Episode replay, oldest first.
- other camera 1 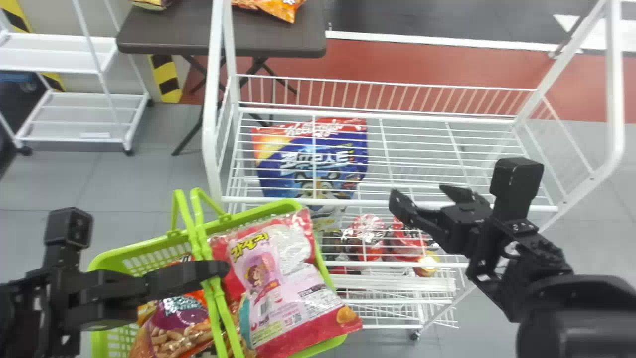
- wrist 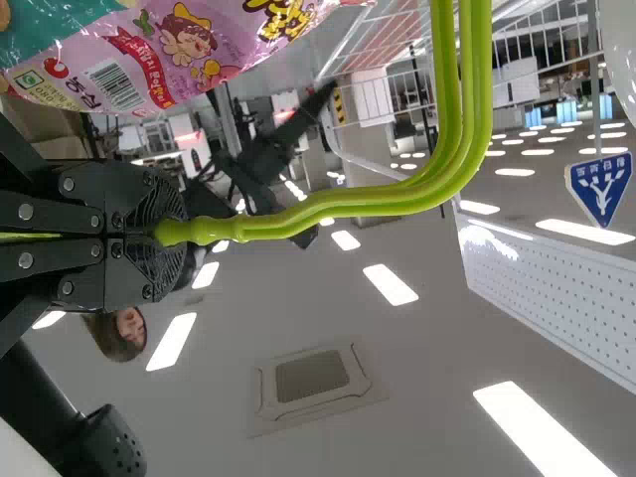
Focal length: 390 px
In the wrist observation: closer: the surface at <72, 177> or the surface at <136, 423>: The surface at <72, 177>.
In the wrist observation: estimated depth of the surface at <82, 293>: 132 mm.
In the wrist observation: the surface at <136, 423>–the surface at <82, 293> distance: 3243 mm.
